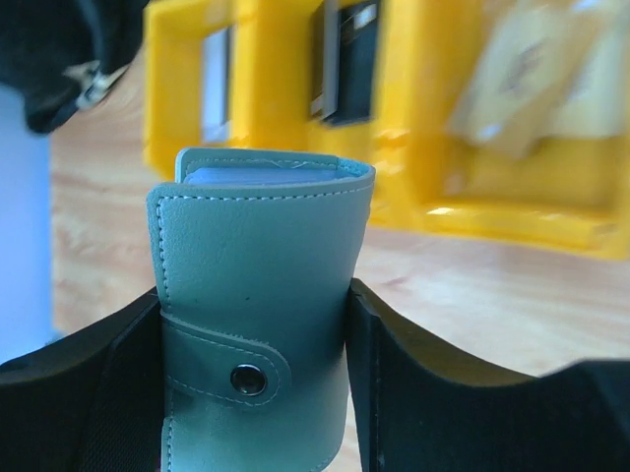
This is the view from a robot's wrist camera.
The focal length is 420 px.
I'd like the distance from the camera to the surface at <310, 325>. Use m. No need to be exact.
about 0.12 m
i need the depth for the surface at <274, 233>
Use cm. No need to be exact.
about 10 cm
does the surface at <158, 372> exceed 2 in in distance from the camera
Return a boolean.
true
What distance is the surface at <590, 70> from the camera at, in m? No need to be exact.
about 0.25 m
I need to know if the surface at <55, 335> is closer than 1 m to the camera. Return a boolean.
true
